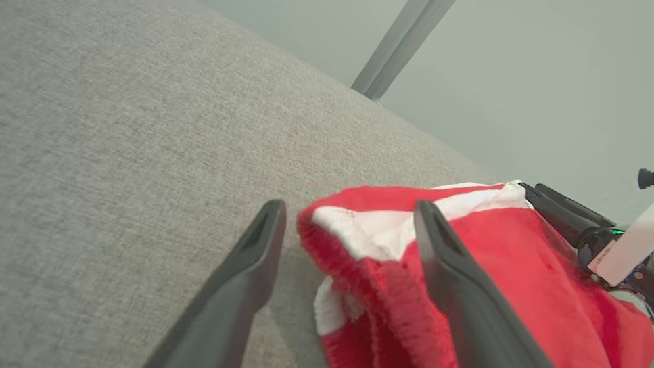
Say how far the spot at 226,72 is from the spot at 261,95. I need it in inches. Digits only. 1.0
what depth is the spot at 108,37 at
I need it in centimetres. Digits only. 17.6
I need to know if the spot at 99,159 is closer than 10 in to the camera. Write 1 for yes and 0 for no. 1
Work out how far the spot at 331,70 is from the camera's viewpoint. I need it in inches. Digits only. 24.6
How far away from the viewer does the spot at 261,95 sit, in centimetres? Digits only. 21.3
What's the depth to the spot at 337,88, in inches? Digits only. 11.6
